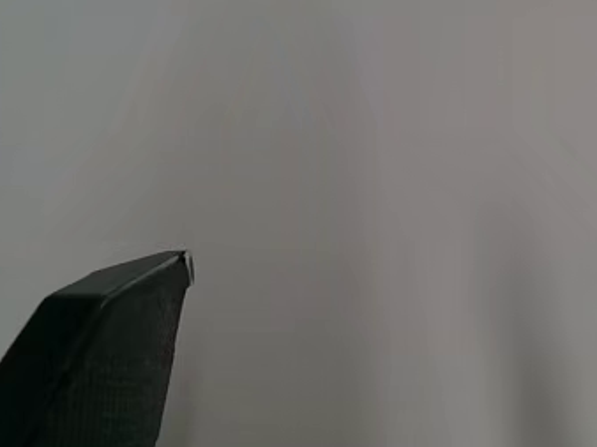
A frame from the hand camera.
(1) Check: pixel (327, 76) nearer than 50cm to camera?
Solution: Yes.
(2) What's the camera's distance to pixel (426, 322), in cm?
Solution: 15.3cm, roughly.
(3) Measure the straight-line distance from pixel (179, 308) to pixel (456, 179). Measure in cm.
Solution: approx 9.0cm
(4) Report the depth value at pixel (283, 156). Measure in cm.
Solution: 18.2cm, roughly.
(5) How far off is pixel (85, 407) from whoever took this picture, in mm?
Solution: Its depth is about 71mm.
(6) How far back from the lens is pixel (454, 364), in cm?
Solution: That's 14.7cm.
